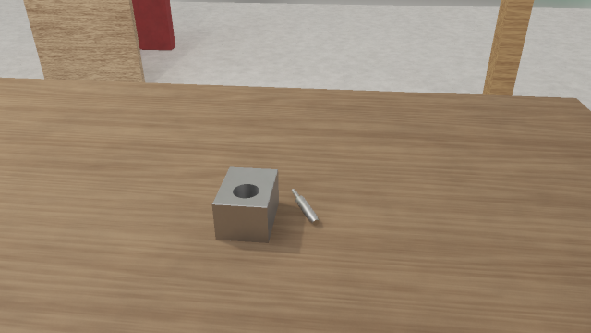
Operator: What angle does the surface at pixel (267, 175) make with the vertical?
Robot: 90 degrees
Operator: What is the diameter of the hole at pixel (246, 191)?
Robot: 2.2 cm
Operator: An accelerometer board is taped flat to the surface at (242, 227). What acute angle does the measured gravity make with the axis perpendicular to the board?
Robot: 90 degrees
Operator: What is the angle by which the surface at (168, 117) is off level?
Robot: 0 degrees
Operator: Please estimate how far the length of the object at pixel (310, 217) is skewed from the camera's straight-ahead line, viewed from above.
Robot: 21 degrees
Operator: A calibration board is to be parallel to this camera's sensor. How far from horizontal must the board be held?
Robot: 61 degrees
